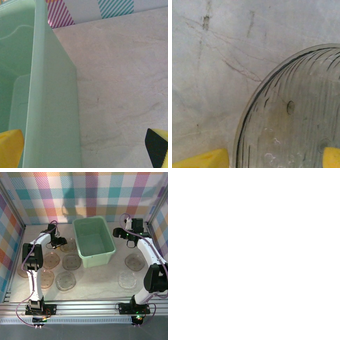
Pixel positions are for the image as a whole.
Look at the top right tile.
jaw tips to the ribbed plate at (320, 108) forward along the tool axis: 3 cm
Tool tip up/down in camera frame to the ribbed plate at (320, 108): up
the ribbed plate at (320, 108) left-right relation to gripper: right
